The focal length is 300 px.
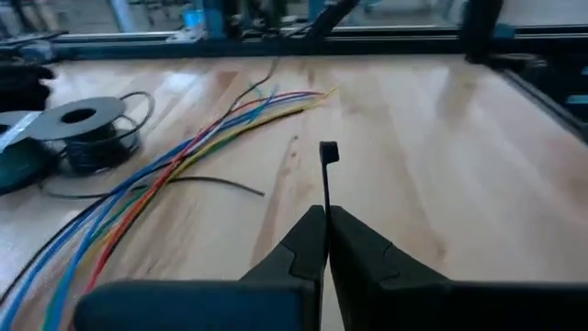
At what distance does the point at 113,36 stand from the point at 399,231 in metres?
0.58

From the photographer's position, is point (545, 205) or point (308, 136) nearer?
point (545, 205)

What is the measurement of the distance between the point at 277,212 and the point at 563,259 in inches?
6.03

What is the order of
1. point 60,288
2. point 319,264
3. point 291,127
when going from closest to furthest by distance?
point 319,264, point 60,288, point 291,127

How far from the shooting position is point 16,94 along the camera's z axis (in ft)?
0.92

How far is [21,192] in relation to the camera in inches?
8.34

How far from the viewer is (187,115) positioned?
299 millimetres

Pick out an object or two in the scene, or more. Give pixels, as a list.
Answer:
- black zip tie [326,185]

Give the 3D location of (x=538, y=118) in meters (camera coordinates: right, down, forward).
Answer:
(0.216, -0.045, 0.262)

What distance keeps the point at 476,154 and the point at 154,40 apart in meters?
0.48

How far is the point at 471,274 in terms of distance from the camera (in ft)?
0.48

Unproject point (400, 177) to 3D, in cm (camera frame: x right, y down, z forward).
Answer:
(7.2, 0.7, 20.7)

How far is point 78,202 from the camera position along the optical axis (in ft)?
0.66

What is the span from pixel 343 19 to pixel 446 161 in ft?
1.03

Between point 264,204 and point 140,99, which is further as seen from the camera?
point 140,99

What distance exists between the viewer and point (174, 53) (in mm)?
457

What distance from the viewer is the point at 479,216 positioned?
0.573 ft

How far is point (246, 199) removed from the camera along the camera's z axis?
197 millimetres
